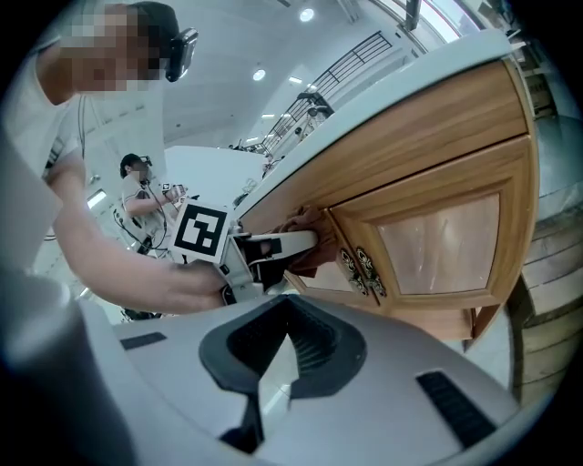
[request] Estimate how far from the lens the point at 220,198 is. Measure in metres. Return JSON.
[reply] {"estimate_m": 3.560}
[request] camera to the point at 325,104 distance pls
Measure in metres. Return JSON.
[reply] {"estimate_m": 0.354}
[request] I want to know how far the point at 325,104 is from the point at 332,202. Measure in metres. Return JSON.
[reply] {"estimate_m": 0.415}
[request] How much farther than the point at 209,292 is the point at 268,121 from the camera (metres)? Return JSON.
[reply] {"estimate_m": 5.230}
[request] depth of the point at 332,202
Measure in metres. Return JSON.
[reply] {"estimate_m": 0.190}
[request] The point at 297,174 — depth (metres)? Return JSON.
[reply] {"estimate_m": 0.195}
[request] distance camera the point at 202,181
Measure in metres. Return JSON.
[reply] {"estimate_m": 3.424}
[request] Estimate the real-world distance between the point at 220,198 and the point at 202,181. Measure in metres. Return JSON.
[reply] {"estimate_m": 0.769}
